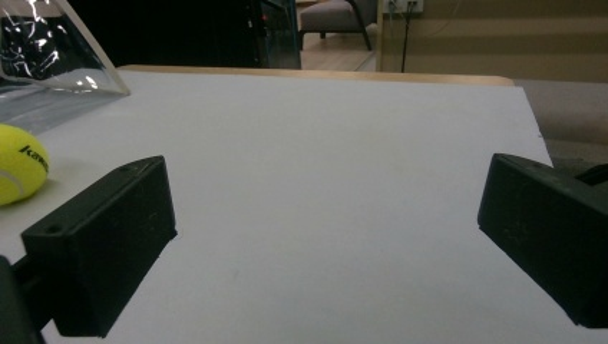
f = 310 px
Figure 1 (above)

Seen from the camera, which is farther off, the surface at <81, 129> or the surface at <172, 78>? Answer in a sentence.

Of the surface at <81, 129> and the surface at <172, 78>, the more distant from the viewpoint is the surface at <172, 78>.

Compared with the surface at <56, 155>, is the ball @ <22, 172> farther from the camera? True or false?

false

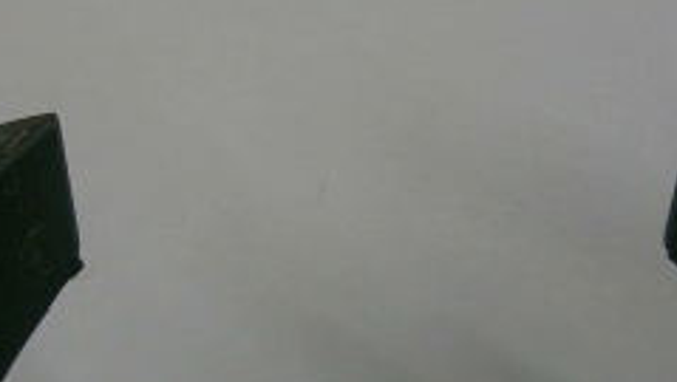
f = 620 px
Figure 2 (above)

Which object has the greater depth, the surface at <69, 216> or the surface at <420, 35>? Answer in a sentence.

Between the surface at <69, 216> and the surface at <420, 35>, the greater distance from the camera belongs to the surface at <420, 35>.

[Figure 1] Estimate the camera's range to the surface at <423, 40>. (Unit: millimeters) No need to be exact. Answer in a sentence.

In camera coordinates, the surface at <423, 40> has a depth of 1347 mm.

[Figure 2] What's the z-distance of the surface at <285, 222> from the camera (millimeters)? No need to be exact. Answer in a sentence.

Relative to the camera, the surface at <285, 222> sits at a depth of 164 mm.

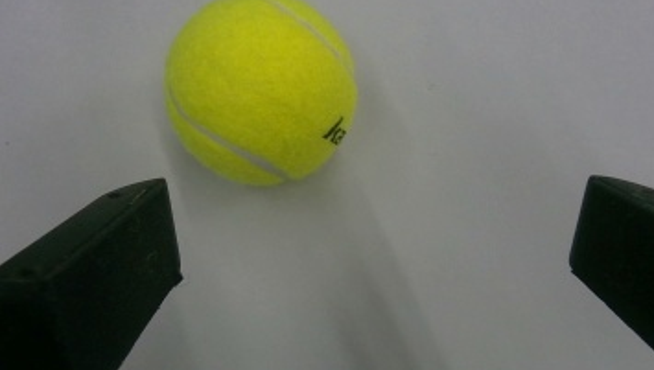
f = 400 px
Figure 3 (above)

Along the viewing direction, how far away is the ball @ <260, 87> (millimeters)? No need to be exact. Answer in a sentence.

In camera coordinates, the ball @ <260, 87> has a depth of 116 mm.

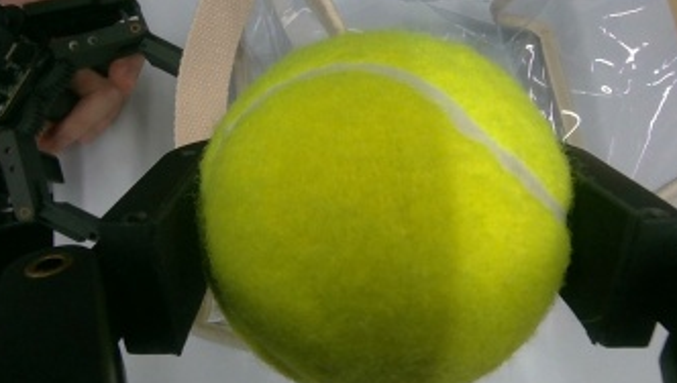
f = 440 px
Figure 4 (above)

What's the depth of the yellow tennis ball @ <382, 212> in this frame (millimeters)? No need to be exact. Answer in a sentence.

Along the camera's viewing axis, the yellow tennis ball @ <382, 212> is 68 mm out.

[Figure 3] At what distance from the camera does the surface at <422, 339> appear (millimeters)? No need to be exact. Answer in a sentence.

The distance from the camera to the surface at <422, 339> is 155 mm.

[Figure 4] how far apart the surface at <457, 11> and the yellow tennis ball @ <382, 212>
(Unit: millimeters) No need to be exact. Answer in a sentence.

The actual distance between the surface at <457, 11> and the yellow tennis ball @ <382, 212> is close to 329 mm.

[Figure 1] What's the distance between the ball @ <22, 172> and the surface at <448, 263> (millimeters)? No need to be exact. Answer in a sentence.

The estimated distance from the surface at <448, 263> to the ball @ <22, 172> is 311 mm.

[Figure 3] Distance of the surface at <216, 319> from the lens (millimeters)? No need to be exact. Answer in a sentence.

The distance between the lens and the surface at <216, 319> is 152 mm.

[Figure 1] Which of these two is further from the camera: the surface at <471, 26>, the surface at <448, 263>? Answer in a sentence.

Between the surface at <471, 26> and the surface at <448, 263>, the one lying at greater depth is the surface at <471, 26>.

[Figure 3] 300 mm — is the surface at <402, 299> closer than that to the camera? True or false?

true

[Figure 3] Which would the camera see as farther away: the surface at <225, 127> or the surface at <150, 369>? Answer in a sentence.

Ranking the surface at <225, 127> and the surface at <150, 369> by depth, the farther comes out as the surface at <150, 369>.

